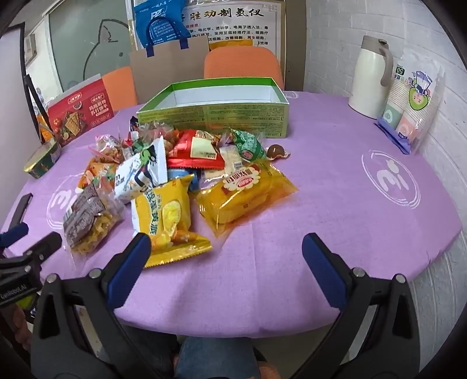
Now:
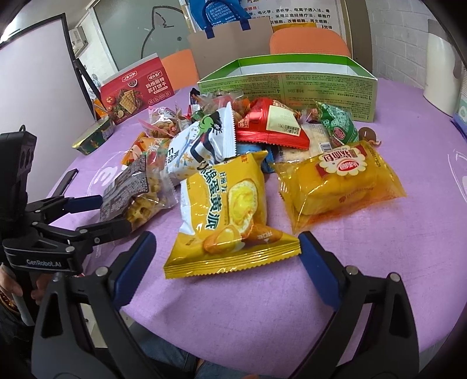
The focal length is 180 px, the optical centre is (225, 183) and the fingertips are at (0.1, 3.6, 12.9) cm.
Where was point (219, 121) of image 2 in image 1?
[154, 154]
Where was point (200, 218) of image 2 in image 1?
[145, 227]
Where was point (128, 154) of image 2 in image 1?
[83, 178]
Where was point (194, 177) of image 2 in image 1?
[140, 198]
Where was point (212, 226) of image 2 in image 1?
[153, 232]
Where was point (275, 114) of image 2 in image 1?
[197, 144]
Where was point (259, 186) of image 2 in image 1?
[183, 203]
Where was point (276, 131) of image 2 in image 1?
[198, 157]
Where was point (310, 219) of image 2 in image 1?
[225, 225]
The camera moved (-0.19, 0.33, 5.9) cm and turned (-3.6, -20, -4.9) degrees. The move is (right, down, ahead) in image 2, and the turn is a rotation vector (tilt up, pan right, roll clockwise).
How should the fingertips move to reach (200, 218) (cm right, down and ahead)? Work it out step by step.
Same point in image 1: (145, 227)
Lens distortion: too large to triangulate
Estimated depth ≈ 11.6 cm
Right of the camera = (x − centre x) × depth ÷ focal length = (200 − 225) × 11.6 ÷ 180 = -1.6 cm
Down from the camera = (y − centre y) × depth ÷ focal length = (218 − 183) × 11.6 ÷ 180 = 2.3 cm
From the fingertips = (right, down, depth) − fingertips = (-1.6, 2.3, 11.6) − (0.1, 3.6, 12.9) = (-1.7, -1.3, -1.3) cm
Is that point where the fingertips would close? maybe
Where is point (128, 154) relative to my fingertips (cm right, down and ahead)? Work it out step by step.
Same point in image 1: (83, 178)
Lens distortion: too large to triangulate
Estimated depth ≈ 22.2 cm
Right of the camera ≈ -13.4 cm
Down from the camera ≈ -4.1 cm
From the fingertips = (right, down, depth) − fingertips = (-13.4, -4.1, 22.2) − (0.1, 3.6, 12.9) = (-13.5, -7.7, 9.3) cm
Is that point where the fingertips would close? no
